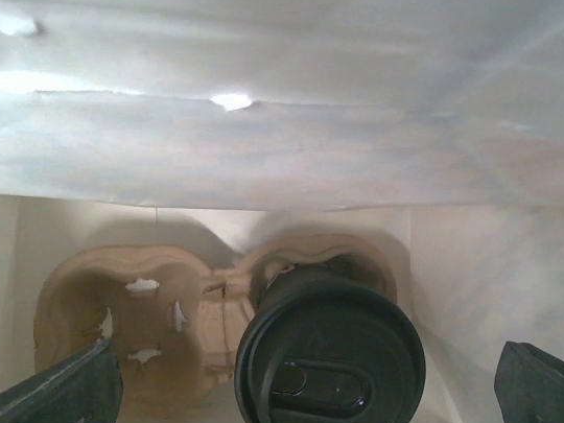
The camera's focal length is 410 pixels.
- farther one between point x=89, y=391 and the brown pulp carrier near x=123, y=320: the brown pulp carrier near x=123, y=320
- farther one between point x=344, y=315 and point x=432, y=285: point x=432, y=285
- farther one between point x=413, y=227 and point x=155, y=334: point x=413, y=227
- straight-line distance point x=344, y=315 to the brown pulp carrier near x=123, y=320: 16.2 cm
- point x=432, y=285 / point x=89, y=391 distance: 27.7 cm
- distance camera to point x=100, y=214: 29.2 cm
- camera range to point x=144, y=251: 25.9 cm
